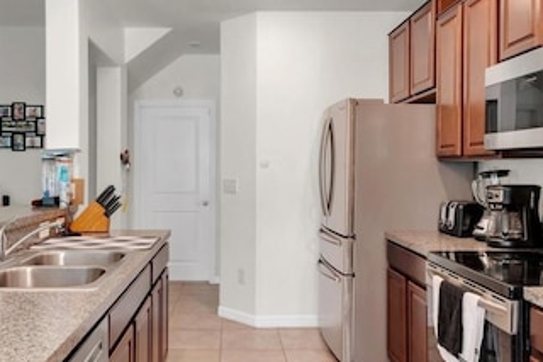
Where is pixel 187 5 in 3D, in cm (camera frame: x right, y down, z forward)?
(-66, -137, 394)

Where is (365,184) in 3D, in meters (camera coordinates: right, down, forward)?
(0.58, 0.02, 3.27)

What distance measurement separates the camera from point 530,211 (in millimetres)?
2595

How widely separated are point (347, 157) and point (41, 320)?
228 cm

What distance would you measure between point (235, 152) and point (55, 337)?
320 centimetres

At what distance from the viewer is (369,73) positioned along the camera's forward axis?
420 cm

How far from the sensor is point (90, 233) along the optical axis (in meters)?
3.12

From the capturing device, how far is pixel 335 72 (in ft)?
13.7

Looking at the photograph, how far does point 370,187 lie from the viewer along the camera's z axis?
10.7ft

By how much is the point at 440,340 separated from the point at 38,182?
3.92 m

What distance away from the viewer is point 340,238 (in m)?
3.39

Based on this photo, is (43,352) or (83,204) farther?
(83,204)

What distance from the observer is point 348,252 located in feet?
10.8

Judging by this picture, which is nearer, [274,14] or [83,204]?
[83,204]

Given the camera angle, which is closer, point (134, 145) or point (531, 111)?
point (531, 111)

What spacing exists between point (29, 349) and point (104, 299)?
48cm

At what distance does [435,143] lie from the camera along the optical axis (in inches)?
131

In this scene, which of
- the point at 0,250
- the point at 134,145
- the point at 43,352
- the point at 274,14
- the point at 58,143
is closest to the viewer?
the point at 43,352

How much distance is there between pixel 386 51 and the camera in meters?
4.21

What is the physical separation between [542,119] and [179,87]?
13.6ft

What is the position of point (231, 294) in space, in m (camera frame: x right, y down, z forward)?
(-0.35, 0.96, 4.38)

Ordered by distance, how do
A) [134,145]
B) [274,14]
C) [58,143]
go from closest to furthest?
[58,143] → [274,14] → [134,145]

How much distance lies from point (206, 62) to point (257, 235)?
7.70 ft
